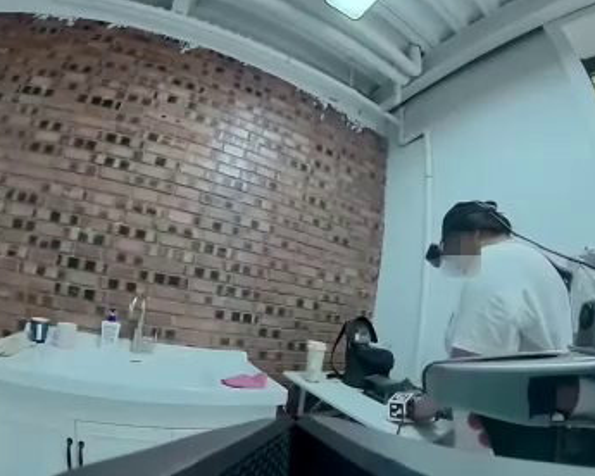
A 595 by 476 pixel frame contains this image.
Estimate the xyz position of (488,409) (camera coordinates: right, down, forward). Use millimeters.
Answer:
(107, 89, 103)

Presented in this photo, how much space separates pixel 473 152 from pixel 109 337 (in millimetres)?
2087

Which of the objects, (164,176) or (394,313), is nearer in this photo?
(164,176)

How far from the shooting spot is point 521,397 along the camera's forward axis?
0.300 ft

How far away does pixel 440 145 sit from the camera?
5.279 feet

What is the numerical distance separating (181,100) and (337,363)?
1.641 metres

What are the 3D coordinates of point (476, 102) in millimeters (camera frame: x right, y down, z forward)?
(1121, -910, 1439)

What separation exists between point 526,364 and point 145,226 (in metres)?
1.291

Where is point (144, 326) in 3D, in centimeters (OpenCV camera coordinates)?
(-65.2, 35.3, 95.5)

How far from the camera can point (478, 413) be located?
10.8 cm

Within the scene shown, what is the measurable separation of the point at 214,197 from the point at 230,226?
166mm

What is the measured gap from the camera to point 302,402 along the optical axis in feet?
3.880

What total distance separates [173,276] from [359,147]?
4.994 ft

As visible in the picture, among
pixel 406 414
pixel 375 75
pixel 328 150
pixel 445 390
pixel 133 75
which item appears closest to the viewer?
pixel 445 390

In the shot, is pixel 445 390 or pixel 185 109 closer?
pixel 445 390

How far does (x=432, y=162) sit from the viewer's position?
5.361ft

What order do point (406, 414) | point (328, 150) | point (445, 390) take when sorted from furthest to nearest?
point (328, 150) → point (406, 414) → point (445, 390)

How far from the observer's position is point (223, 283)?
1.227 m

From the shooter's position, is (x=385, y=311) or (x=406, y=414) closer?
(x=406, y=414)

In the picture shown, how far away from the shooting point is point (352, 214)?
5.661 feet

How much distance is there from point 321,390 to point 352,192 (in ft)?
4.147

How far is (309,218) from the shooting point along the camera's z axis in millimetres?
1546

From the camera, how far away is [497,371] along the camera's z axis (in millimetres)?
105
